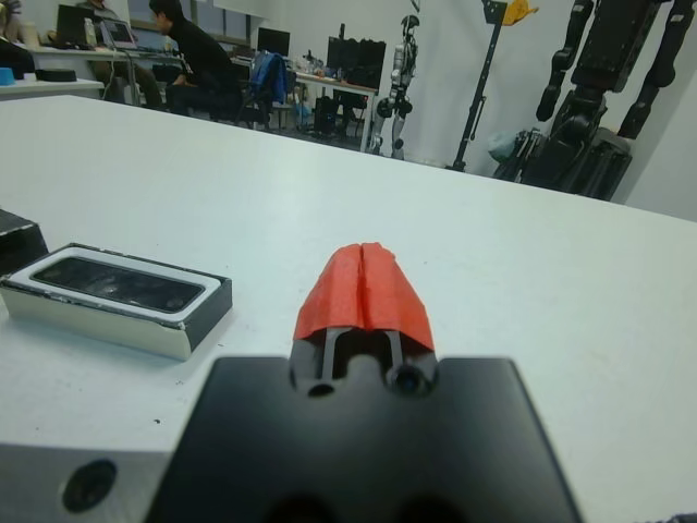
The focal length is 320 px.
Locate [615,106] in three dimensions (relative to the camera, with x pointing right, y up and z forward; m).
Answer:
(1.505, 1.033, 1.873)

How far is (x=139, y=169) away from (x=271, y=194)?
153 mm

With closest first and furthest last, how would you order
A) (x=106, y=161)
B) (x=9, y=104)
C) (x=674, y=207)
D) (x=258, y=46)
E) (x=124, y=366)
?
(x=124, y=366) < (x=106, y=161) < (x=9, y=104) < (x=674, y=207) < (x=258, y=46)

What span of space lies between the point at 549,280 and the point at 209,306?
0.289 meters

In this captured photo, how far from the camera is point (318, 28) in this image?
9.156 feet

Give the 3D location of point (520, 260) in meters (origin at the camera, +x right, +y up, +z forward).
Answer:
(0.164, 0.022, 0.331)

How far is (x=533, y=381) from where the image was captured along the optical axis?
191mm

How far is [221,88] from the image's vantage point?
192.2 centimetres

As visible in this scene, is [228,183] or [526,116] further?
[526,116]

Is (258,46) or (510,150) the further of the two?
(258,46)

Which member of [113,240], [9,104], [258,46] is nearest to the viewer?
[113,240]

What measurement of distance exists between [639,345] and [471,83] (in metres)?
2.615

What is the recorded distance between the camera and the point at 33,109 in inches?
20.75

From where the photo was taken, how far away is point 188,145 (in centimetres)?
48.2

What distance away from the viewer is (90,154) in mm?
389

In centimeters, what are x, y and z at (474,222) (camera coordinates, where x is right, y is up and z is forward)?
(14.2, 7.4, 40.1)

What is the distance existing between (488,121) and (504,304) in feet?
8.412

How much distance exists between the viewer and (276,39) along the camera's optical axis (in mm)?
2934

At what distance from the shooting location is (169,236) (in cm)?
26.1

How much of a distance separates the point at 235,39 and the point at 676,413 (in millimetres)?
4003

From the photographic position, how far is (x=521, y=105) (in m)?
2.273

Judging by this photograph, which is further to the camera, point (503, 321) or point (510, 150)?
point (510, 150)

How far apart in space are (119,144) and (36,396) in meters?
0.427
